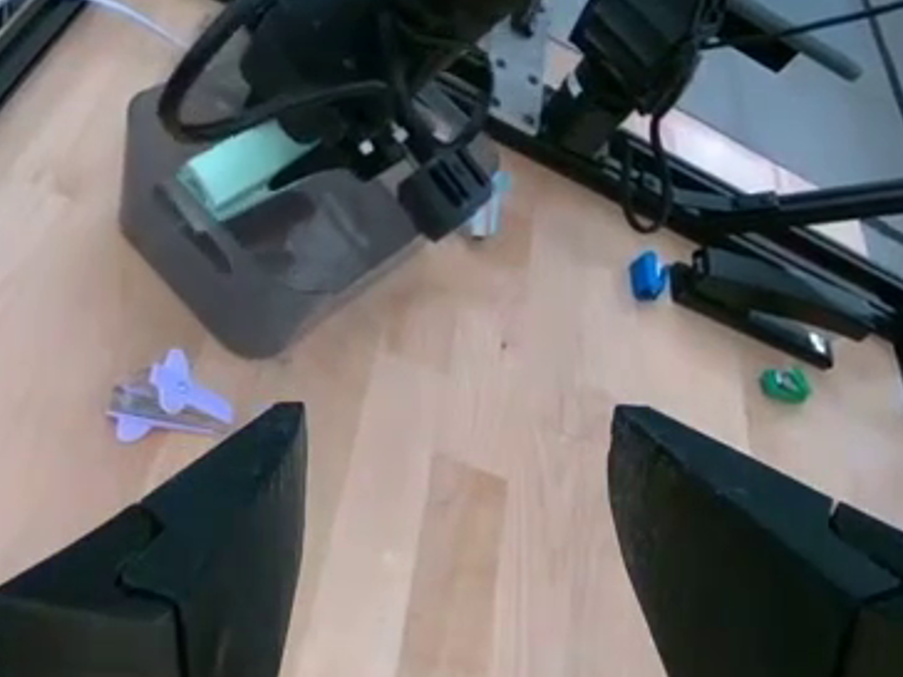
1. How much left-right adjustment before the fingers are lined up with the pale green block at pixel (241, 167)?
A. left: 8.2 cm
B. right: 8.2 cm
A. left: 8.2 cm
2. how much further forward from fingertips to the pale green block at pixel (241, 167)
A. 18.9 cm
B. 31.5 cm
B. 31.5 cm
